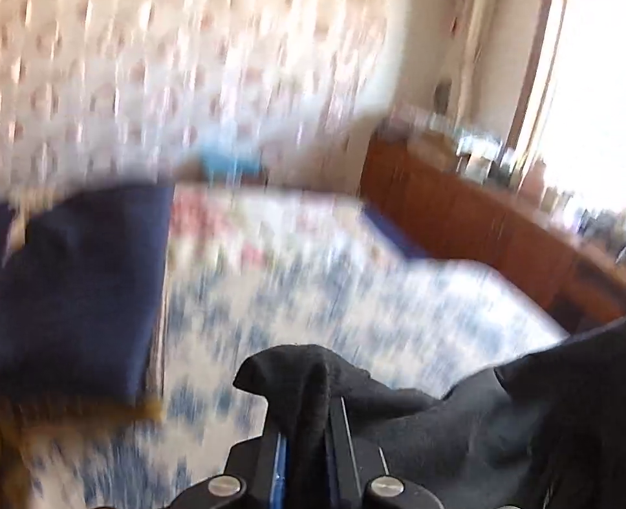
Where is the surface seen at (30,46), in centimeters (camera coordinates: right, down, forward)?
(-133.6, -106.7, 136.8)

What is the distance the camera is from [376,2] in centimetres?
196.6

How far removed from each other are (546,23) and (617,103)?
1.855ft

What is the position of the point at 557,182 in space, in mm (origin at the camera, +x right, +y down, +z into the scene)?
(1151, -376, 1614)

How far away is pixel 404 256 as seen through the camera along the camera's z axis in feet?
4.476

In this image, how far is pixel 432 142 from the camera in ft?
6.504

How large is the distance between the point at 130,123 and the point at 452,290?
5.969ft

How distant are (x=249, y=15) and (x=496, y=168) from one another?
4.896ft

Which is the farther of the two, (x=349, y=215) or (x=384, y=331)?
(x=349, y=215)

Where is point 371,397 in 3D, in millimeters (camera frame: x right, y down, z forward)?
(21, 50, 133)

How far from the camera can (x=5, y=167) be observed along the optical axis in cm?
158.2

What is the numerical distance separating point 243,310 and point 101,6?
1875 mm

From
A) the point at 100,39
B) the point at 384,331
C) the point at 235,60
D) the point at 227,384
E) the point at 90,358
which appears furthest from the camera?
the point at 235,60

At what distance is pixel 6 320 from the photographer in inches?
9.94

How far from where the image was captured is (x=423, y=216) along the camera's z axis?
202.8 centimetres

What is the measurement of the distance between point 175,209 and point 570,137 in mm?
1886

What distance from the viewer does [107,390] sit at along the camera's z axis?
0.233 m

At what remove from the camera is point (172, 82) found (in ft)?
5.945

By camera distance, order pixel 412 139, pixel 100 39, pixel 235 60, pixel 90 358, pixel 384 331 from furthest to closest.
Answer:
pixel 412 139 → pixel 235 60 → pixel 100 39 → pixel 384 331 → pixel 90 358

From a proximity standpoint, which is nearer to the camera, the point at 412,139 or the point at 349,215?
the point at 349,215

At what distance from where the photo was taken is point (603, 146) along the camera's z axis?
152.2 centimetres

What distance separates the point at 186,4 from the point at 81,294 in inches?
75.18

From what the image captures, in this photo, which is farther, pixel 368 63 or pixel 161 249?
pixel 368 63
